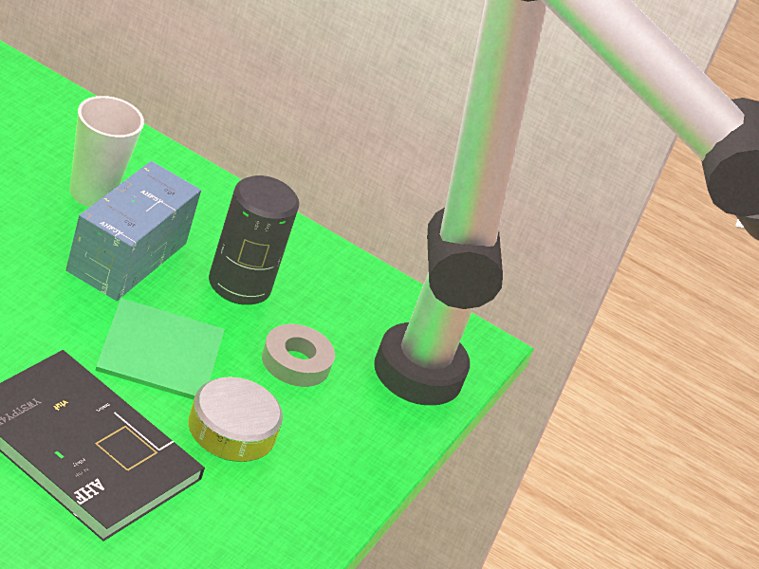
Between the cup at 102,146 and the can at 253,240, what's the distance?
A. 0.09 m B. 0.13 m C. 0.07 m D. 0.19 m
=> D. 0.19 m
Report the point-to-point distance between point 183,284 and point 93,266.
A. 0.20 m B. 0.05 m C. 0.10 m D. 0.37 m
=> C. 0.10 m
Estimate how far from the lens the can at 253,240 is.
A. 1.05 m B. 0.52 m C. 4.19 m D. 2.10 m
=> D. 2.10 m
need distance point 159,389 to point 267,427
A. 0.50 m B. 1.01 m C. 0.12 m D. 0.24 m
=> C. 0.12 m
